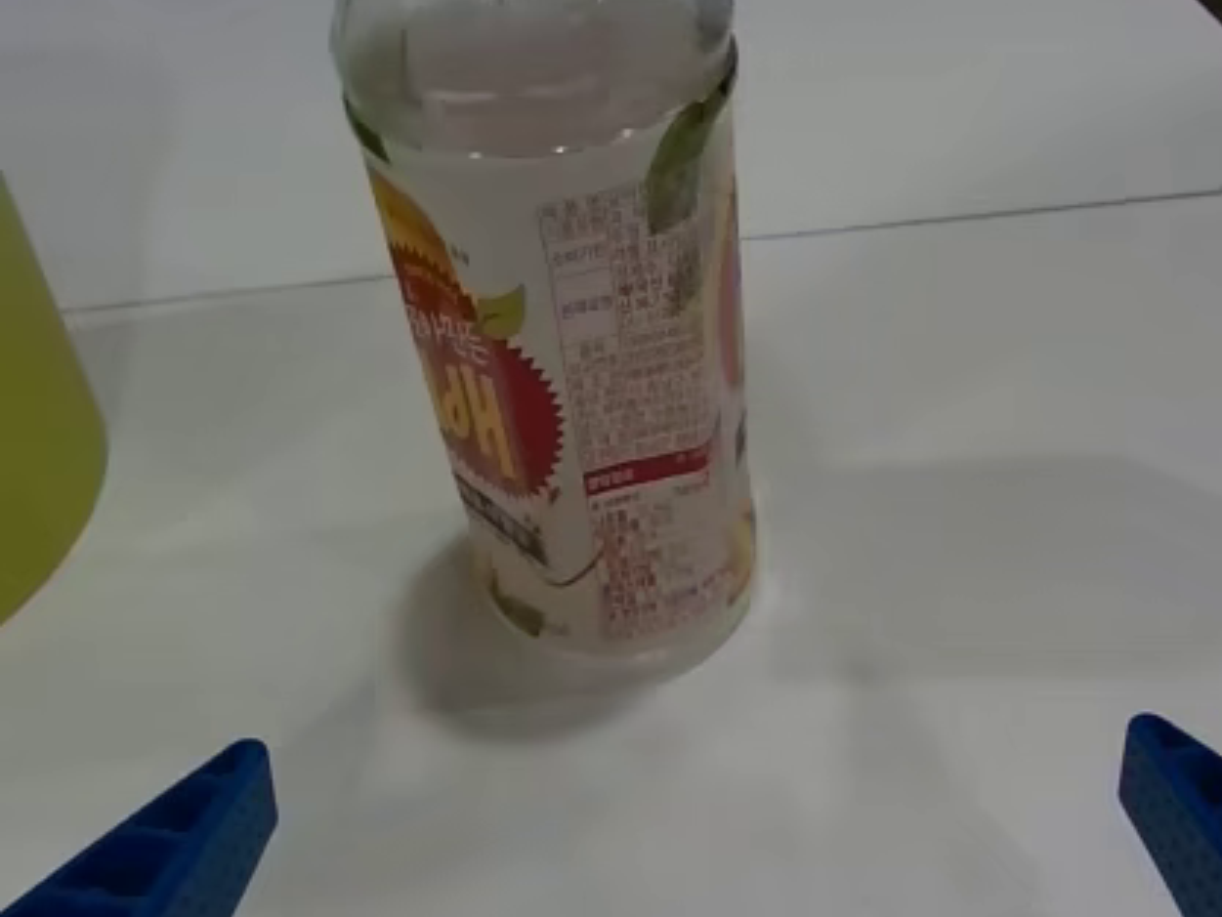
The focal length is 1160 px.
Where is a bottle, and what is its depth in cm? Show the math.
Position in the image: (546, 168)
Opposite edges: (350, 127), (730, 113)
Apparent span = sqrt((730 - 350)^2 + (127 - 113)^2) = 380 px
Real span ≈ 6.3 cm
Distance = focal length * real span / apparent span = 1160 * 6.3 / 380 = 19.2 cm
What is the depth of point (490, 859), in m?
0.241
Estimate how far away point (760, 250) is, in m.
0.400
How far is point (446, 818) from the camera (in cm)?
24.9
